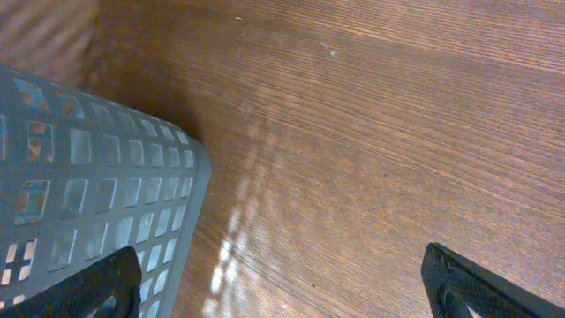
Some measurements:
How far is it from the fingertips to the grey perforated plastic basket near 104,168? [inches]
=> 6.4 in
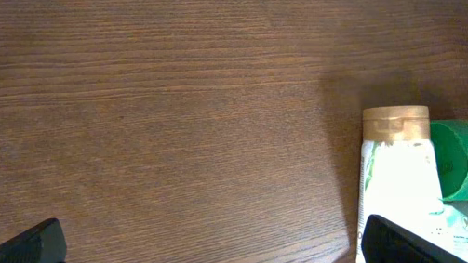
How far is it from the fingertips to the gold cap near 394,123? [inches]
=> 8.0 in
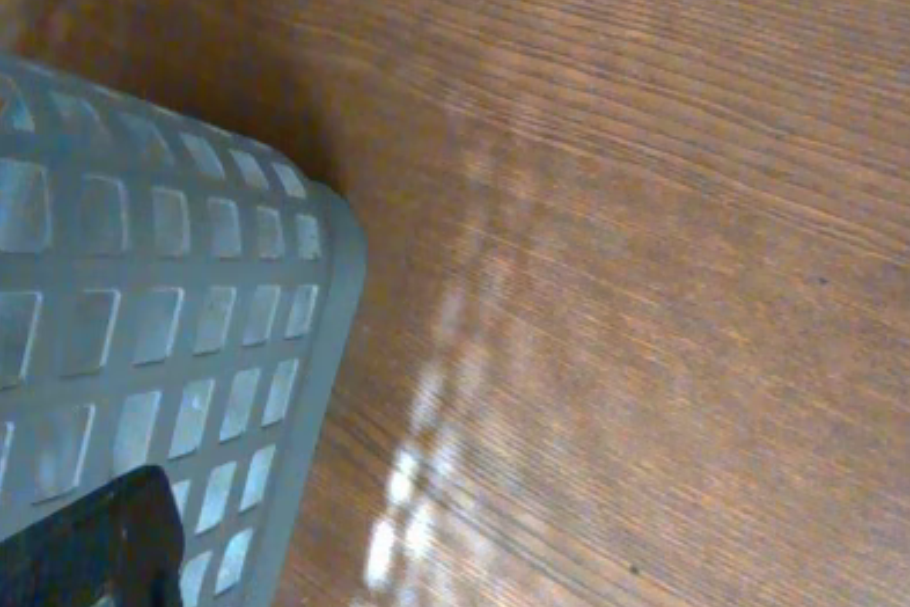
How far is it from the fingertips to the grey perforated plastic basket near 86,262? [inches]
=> 6.4 in
